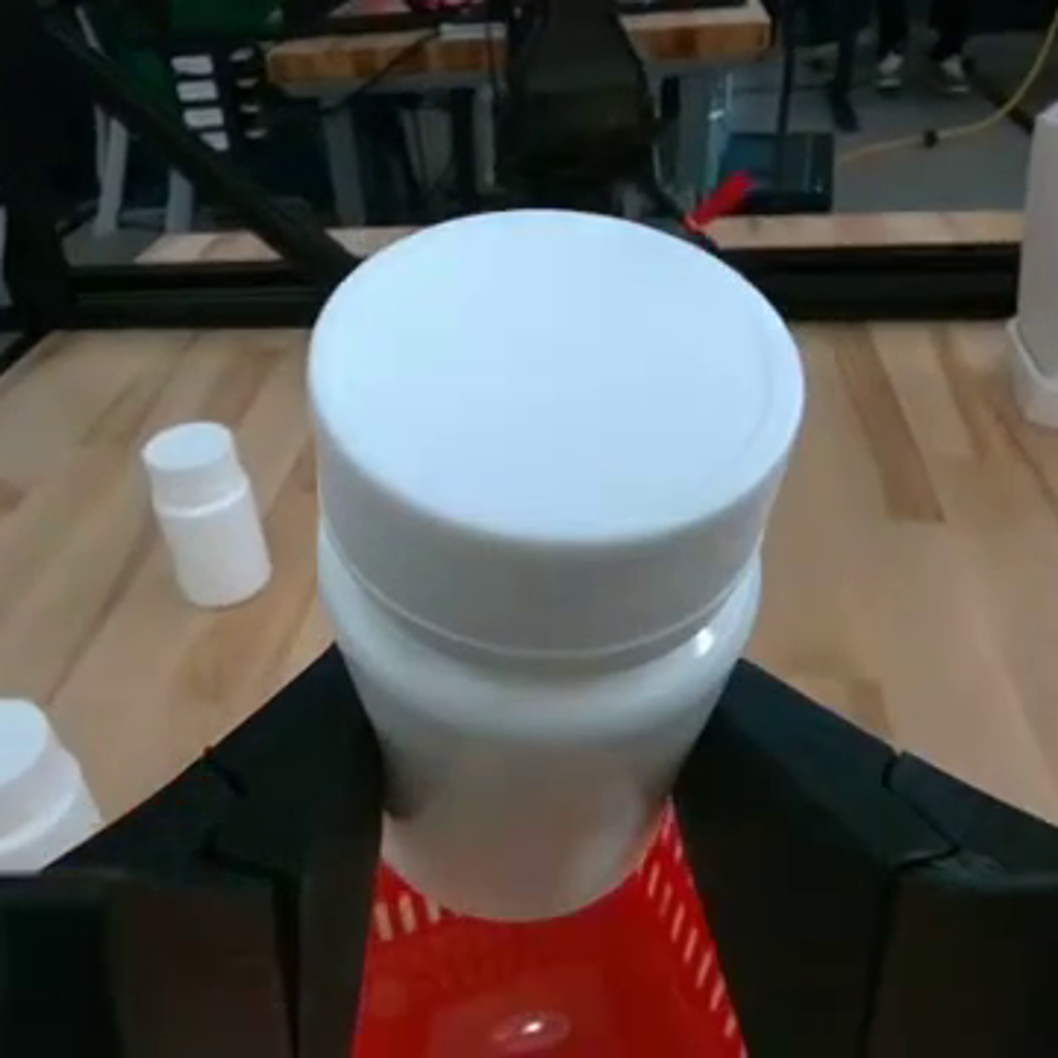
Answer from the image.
Operator: How much is the width of the cap at pixel 548,398, in metres? Number only.
Robot: 0.031
Operator: depth of the cap at pixel 548,398
Report lengths in metres. Number only.
Robot: 0.064
